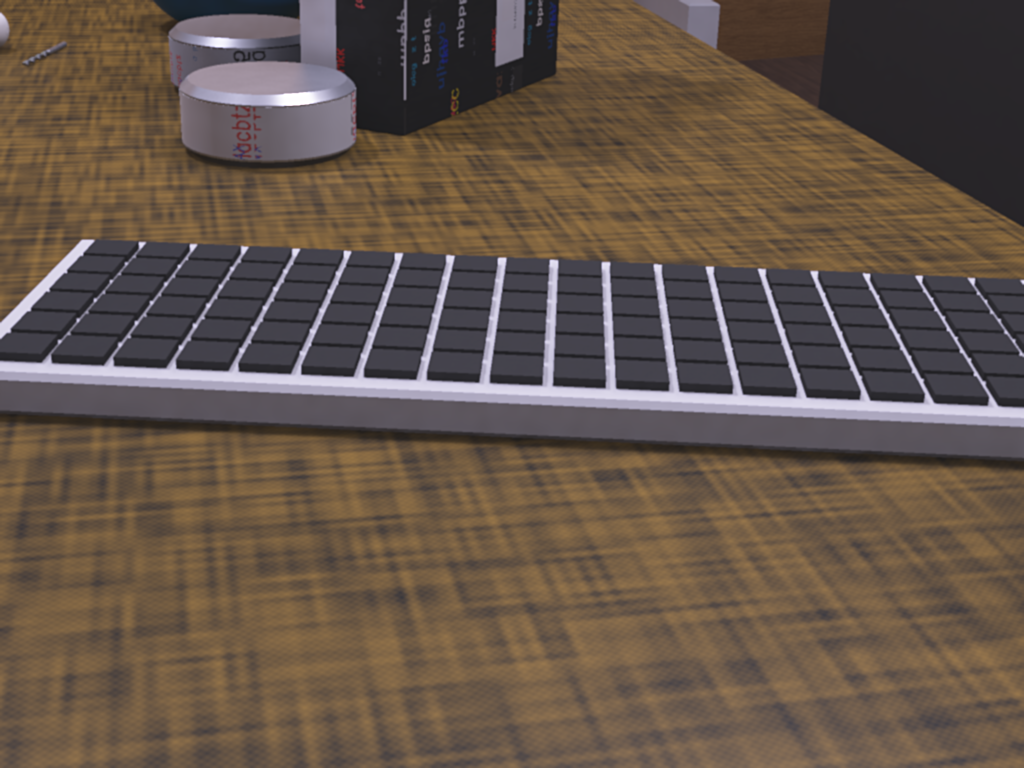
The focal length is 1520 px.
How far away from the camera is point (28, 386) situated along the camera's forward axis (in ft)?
1.488

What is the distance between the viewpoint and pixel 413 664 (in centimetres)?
34.4

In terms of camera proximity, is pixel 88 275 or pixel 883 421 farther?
pixel 88 275

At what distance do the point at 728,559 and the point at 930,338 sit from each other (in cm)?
14.4

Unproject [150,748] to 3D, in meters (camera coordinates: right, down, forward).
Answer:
(-0.074, 0.075, 0.313)

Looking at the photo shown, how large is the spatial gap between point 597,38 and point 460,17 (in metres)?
0.260

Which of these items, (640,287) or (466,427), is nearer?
(466,427)

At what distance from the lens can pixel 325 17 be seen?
0.781 meters

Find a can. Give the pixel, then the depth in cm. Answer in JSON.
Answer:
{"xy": [268, 114], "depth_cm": 70.7}

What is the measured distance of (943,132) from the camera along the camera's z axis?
1.202 meters

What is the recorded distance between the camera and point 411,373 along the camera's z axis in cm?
45.7

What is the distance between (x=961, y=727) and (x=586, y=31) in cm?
81.8

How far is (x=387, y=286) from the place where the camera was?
533 millimetres

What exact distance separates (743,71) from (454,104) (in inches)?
9.10

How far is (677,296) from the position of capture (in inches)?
20.64

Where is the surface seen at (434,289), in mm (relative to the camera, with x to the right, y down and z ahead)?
(-27, -33, 523)

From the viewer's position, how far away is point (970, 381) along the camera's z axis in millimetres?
463
